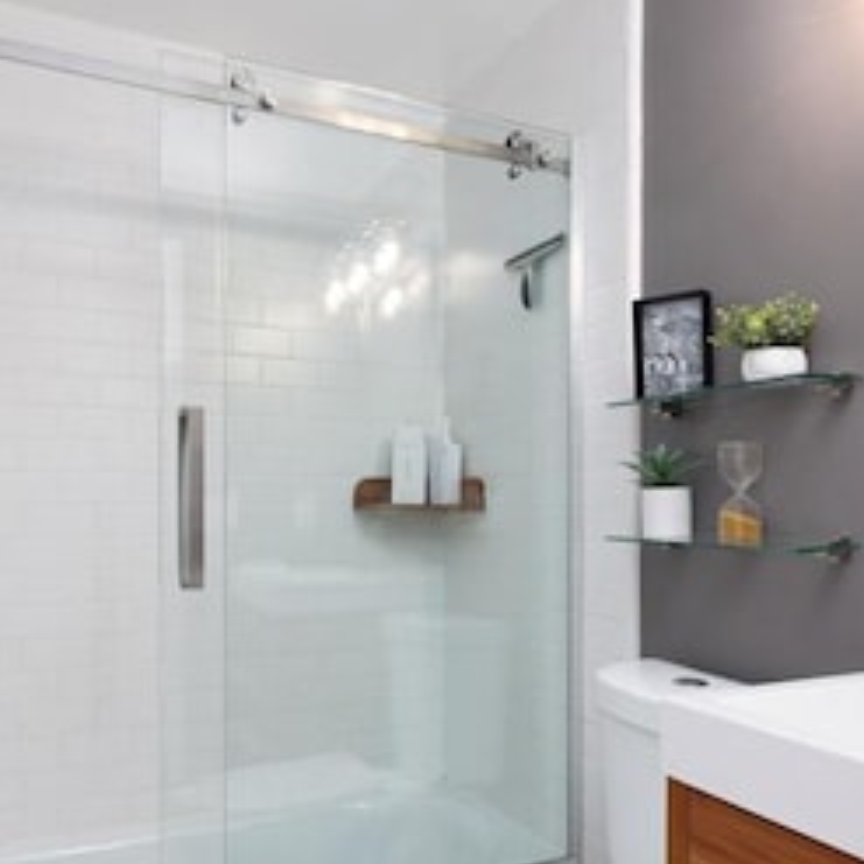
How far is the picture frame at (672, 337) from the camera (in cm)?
178.7
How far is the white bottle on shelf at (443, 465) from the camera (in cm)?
225.2
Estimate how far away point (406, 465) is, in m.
2.205
